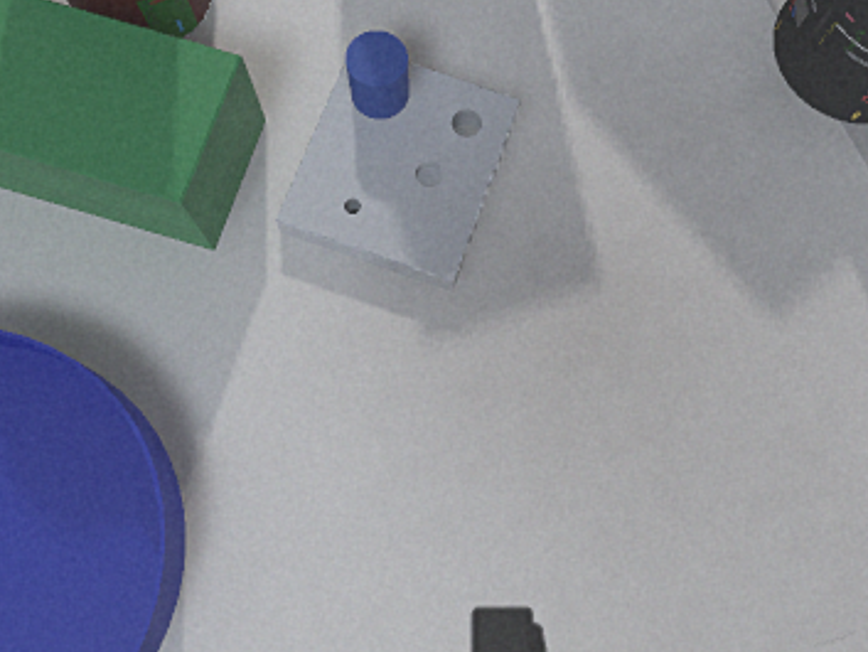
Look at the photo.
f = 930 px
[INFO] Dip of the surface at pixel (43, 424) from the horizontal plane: 0°
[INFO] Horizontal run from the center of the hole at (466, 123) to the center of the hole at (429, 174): 25 millimetres
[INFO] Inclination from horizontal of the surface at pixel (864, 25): 90°
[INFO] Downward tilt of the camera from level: 77°
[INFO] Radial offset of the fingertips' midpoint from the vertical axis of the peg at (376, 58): 175 millimetres
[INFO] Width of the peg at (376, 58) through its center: 21 millimetres
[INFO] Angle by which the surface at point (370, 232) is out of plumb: 90°
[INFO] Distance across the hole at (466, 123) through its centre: 11 millimetres
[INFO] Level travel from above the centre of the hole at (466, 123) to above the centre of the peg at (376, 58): 34 millimetres
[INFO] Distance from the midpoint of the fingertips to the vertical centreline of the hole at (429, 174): 146 millimetres
